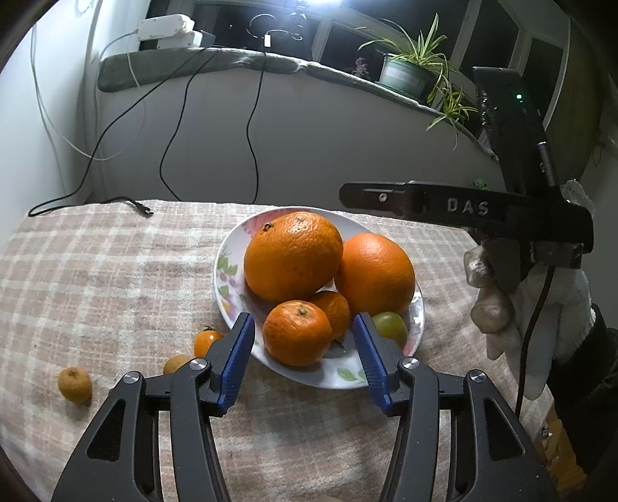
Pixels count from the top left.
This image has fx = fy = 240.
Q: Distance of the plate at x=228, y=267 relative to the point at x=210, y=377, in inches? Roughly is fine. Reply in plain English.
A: About 4 in, straight-line.
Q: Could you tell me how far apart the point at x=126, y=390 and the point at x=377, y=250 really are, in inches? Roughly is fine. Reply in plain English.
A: Approximately 7 in.
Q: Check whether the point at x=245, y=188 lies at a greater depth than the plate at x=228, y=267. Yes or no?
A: Yes.
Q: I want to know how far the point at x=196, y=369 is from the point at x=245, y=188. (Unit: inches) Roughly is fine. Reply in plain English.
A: roughly 21 in
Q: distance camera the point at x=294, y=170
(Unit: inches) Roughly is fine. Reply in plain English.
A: 21 in from the camera.
